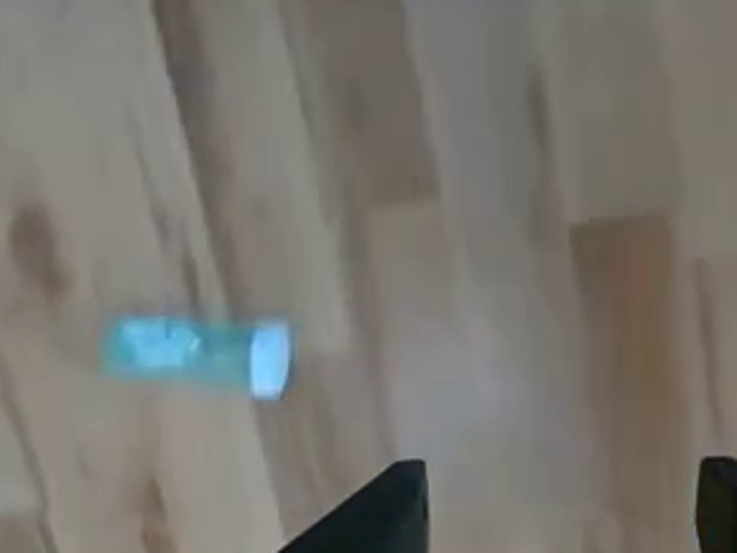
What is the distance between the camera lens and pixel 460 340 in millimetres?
312

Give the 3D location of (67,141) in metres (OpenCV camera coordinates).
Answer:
(-0.105, -0.047, 0.321)

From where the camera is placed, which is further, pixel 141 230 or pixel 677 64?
pixel 141 230

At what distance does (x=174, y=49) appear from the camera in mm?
311

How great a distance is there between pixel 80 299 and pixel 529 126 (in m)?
0.179

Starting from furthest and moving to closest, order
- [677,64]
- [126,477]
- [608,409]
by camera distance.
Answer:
[126,477] > [608,409] > [677,64]

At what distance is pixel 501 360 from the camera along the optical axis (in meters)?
0.311

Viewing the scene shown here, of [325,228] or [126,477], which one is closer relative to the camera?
[325,228]

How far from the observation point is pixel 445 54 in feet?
0.979

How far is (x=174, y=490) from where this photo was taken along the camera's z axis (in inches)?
13.23

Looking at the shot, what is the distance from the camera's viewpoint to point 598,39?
11.42 inches

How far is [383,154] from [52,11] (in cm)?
12.4

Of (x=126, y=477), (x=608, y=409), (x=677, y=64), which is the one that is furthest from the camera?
(x=126, y=477)

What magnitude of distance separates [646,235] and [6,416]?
0.835 feet

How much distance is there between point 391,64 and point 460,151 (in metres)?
0.038

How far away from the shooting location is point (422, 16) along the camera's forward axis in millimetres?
298

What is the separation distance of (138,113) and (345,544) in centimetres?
26.3

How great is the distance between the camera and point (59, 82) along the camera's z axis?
1.045 feet

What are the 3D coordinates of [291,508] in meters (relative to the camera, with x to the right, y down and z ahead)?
(-0.029, 0.093, 0.331)

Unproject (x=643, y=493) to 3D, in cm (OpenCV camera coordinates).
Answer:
(11.0, 8.6, 31.1)

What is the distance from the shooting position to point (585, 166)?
297 mm

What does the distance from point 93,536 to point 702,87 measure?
0.292 m

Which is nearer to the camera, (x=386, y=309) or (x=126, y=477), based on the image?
(x=386, y=309)
